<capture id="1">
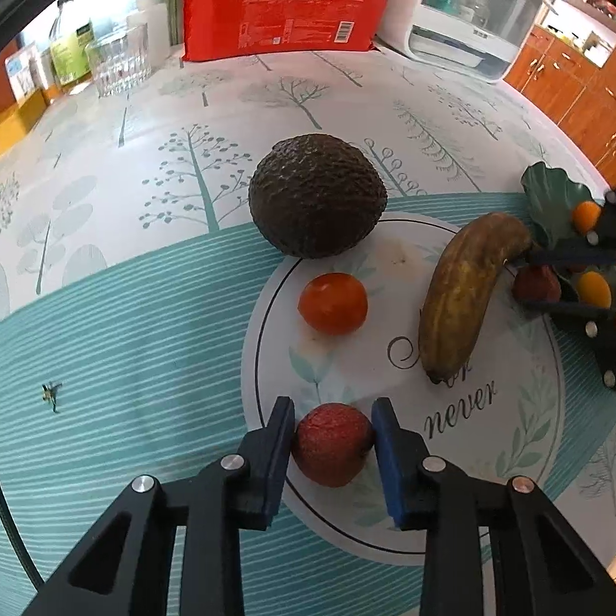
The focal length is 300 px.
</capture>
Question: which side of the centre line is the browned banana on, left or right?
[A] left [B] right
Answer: B

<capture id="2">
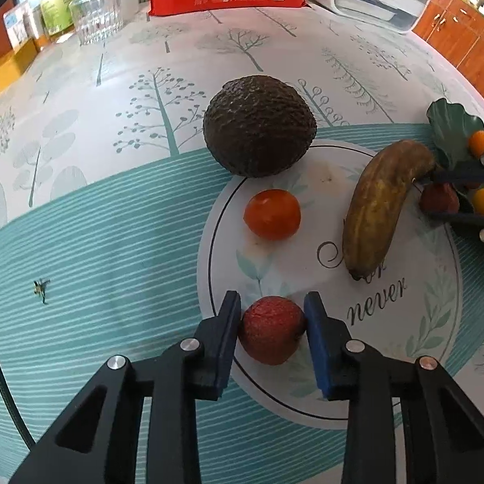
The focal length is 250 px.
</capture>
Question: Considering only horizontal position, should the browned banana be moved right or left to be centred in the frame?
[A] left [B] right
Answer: A

